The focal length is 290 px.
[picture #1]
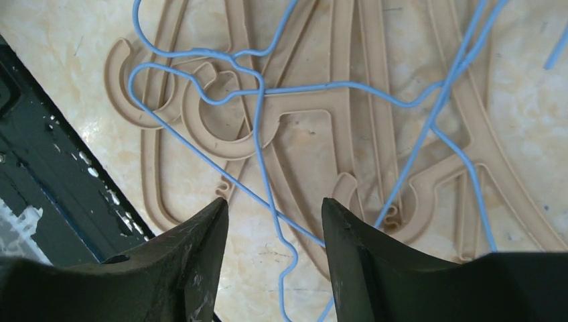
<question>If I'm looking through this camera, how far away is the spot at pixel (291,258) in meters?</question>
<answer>0.268</answer>
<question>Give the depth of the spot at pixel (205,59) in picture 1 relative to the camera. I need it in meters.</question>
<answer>0.238</answer>
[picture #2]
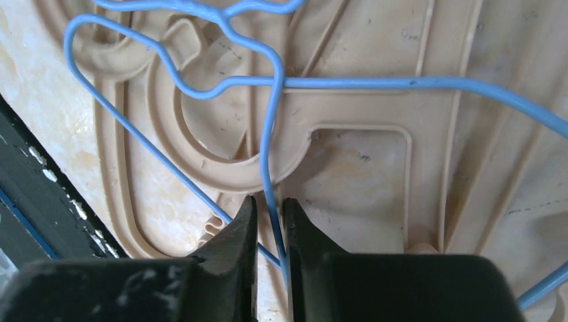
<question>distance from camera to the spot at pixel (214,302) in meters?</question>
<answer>0.048</answer>
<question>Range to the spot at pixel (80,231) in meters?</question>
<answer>0.220</answer>
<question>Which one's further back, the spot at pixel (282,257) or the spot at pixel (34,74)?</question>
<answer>spot at pixel (34,74)</answer>
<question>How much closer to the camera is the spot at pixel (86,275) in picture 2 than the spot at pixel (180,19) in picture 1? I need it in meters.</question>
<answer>0.205</answer>
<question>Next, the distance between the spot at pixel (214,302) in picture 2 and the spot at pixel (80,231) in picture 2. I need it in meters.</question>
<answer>0.227</answer>
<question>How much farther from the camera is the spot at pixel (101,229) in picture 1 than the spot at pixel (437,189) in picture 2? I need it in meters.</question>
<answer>0.167</answer>
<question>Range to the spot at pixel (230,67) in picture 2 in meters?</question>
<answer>0.139</answer>
